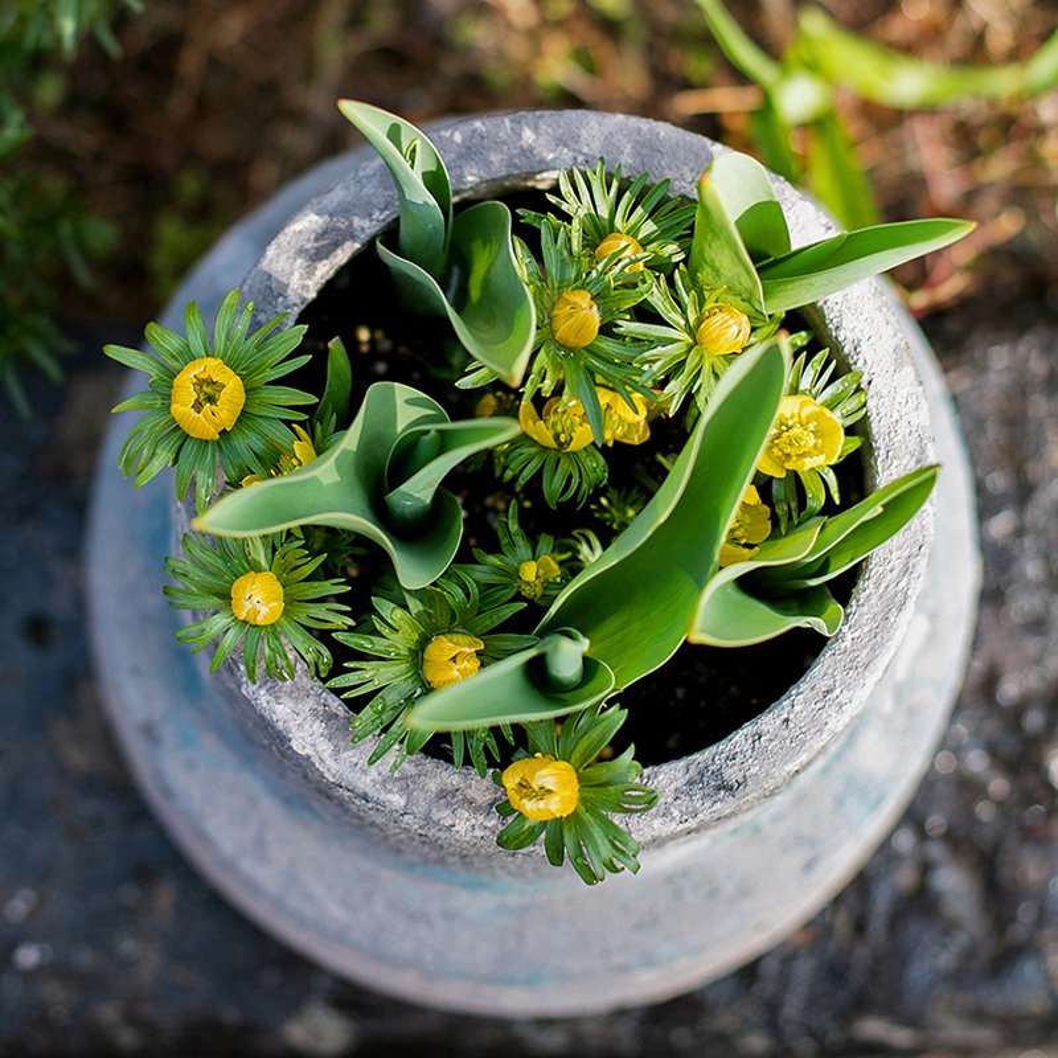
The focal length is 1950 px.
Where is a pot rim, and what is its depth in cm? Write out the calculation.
Location: (757, 741)
Opposite edges: (587, 111), (646, 847)
Span in pixels = sqrt((646 - 587)^2 + (847 - 111)^2) = 738 px
Real span ≈ 17.2 cm
Depth = focal length * real span / span in pixels = 1950 * 17.2 / 738 = 45.4 cm
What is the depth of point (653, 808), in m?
0.44
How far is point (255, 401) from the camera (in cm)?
43.5
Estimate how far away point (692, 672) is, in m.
0.52
